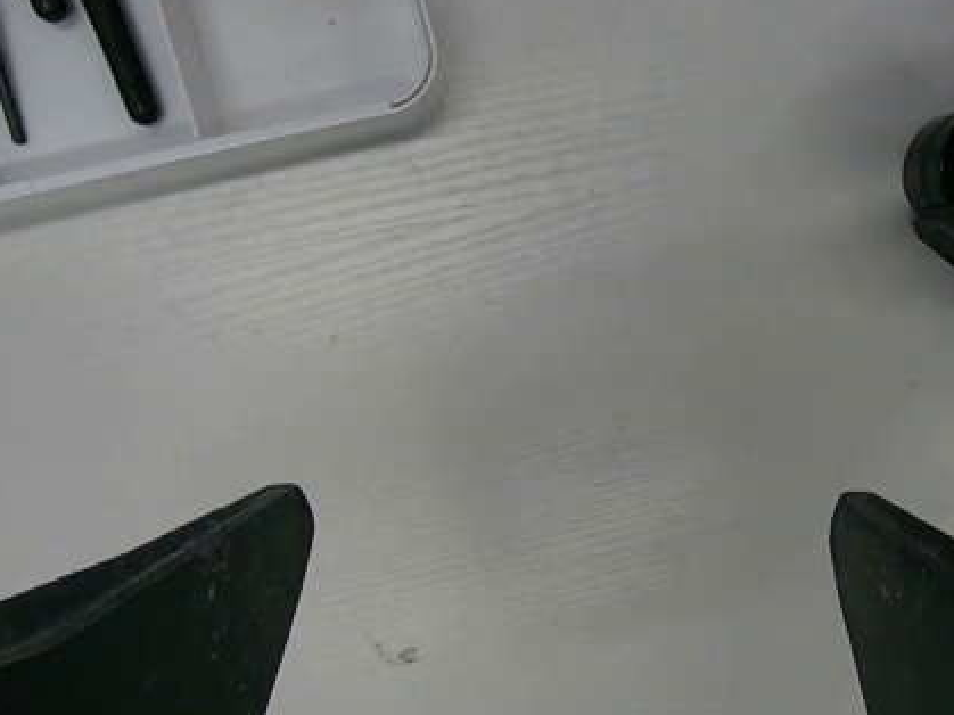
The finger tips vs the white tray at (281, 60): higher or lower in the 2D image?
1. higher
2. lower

2. lower

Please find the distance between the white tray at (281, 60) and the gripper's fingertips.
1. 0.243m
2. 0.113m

1. 0.243m

